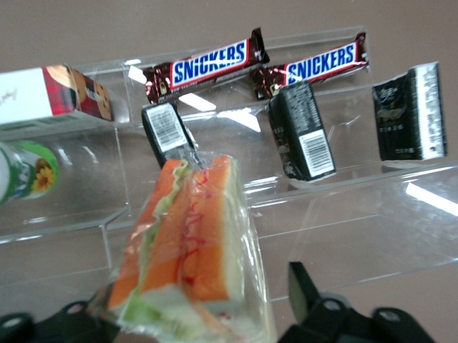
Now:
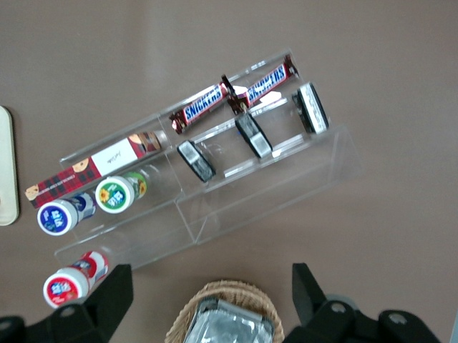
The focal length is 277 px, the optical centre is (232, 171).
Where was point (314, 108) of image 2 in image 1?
[431, 112]
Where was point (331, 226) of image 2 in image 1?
hidden
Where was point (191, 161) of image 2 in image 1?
[165, 149]
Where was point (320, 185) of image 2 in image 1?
[352, 250]
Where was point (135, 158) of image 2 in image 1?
[48, 114]
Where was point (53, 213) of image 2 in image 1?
out of view
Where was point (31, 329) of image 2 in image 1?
on the gripper
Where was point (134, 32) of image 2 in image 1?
out of view
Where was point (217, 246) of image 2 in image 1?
hidden
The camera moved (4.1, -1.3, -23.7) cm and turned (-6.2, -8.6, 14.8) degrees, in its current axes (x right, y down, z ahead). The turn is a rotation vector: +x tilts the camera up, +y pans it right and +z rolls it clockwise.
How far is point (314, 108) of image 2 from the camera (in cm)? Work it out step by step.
Same point in image 1: (431, 112)
Lens distortion: small
With the camera's turn undone = (431, 112) rotated by (6.2, 8.6, -14.8) degrees = (482, 5)
Shift in x = 482 − 314 = 168 px
Pixels from centre = 482 − 232 = 250 px
Depth = (focal length × move right − pixels from centre × move ahead) / shift = (277 × 4.1 − 250 × (-23.7)) / 168 = (1135.7 − (-5925)) / 168 = 7060.7 / 168 = 42.0 cm
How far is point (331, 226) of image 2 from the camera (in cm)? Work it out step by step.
Same point in image 1: hidden, so can't triangulate
Depth by eye ≈ 58.2 cm
